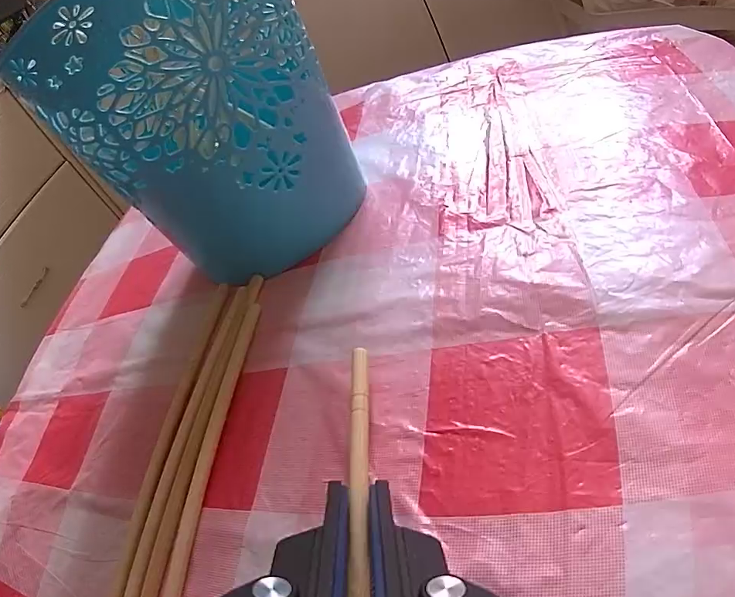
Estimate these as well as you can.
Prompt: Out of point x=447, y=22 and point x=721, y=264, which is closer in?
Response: point x=721, y=264

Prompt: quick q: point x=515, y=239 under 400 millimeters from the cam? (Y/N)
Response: Y

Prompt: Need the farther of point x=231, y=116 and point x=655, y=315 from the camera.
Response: point x=231, y=116

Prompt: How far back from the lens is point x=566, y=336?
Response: 136 millimeters

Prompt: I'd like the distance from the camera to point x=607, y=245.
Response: 153 millimeters

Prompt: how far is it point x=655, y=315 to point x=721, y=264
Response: 35 millimeters

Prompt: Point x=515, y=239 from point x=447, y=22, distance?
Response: 876 millimeters

